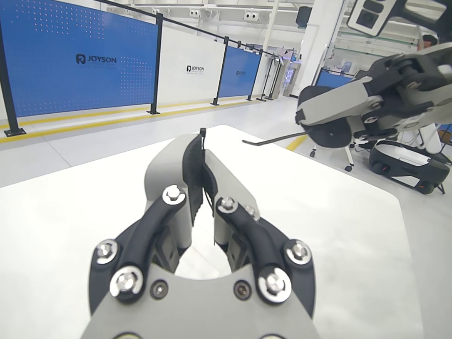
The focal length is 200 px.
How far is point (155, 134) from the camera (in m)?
2.10
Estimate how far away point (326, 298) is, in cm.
24.6
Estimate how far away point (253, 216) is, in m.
0.08
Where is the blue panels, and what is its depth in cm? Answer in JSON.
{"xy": [66, 55], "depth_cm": 167.3}
